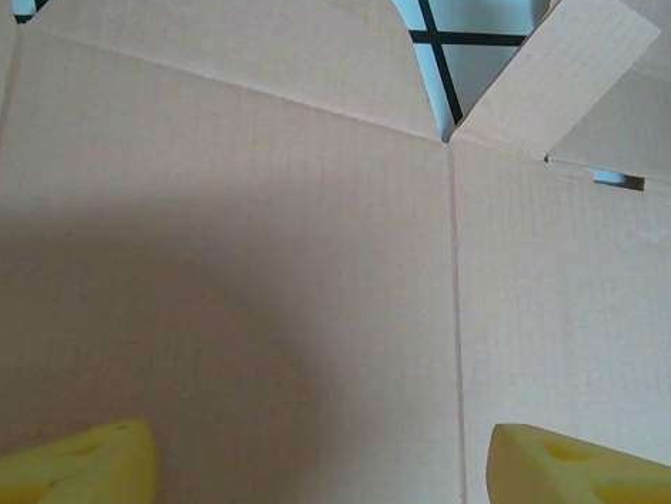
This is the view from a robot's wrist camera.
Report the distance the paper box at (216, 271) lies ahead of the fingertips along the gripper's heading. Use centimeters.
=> approximately 3.0 cm
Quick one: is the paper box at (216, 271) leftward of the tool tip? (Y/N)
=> Y
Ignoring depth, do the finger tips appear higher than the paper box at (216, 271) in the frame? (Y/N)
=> N
